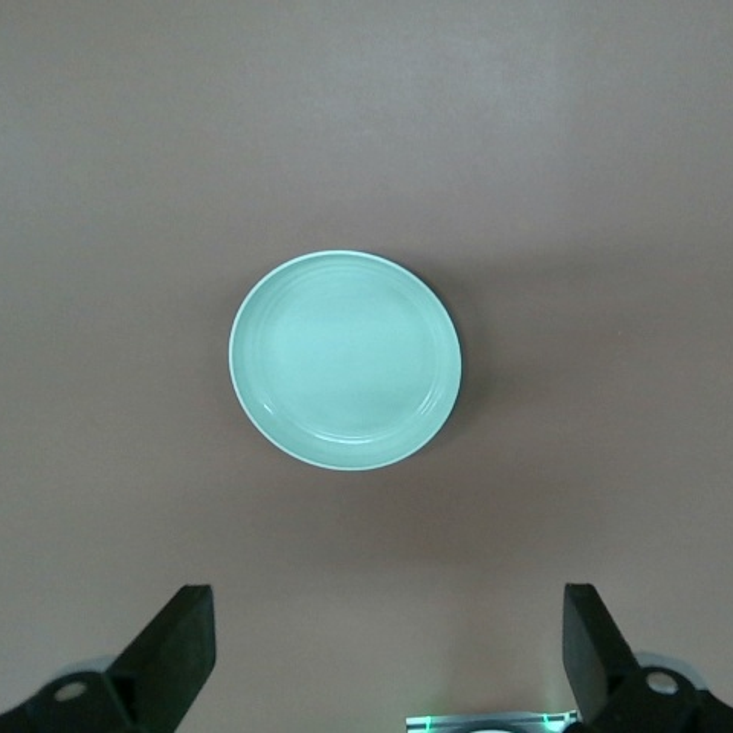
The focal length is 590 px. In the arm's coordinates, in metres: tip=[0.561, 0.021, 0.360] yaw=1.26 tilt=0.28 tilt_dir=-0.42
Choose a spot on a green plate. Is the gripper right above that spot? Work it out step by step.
Green plate: pixel (342, 344)
Where the gripper would land: (427, 297)
Offset right in the picture ≈ -0.075 m
Offset up in the picture ≈ -0.044 m
Picture right, in the arm's axes = (cos(yaw), sin(yaw)) = (cos(1.26), sin(1.26)) = (0.306, 0.952)
Picture up, in the arm's axes = (-sin(yaw), cos(yaw)) = (-0.952, 0.306)
Move = offset right * picture right + offset up * picture up = -0.075 * (0.306, 0.952) + (-0.044) * (-0.952, 0.306) = (0.019, -0.085) m
Target = tip + move = (0.561, 0.021) + (0.019, -0.085) = (0.580, -0.064) m
Distance to move = sqrt(0.019^2 + (-0.085)^2) = 0.087 m
Lined up (within 0.02 m)? 0.087 >= 0.02, so no
